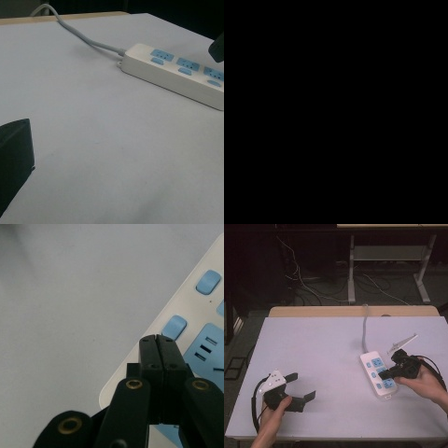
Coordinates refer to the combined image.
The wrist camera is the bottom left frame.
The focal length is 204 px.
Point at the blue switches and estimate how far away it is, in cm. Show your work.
Location: (208, 281)
Endpoints: (201, 292), (215, 271)
Span in the image = sqrt((215 - 201)^2 + (292 - 271)^2) = 25 px
Actual span ≈ 1.8 cm
Distance from the camera = focal length * actual span / span in the image = 204 * 1.8 / 25 = 14.7 cm
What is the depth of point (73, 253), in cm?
22.2
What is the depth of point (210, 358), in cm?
12.9
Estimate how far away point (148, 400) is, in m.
0.061
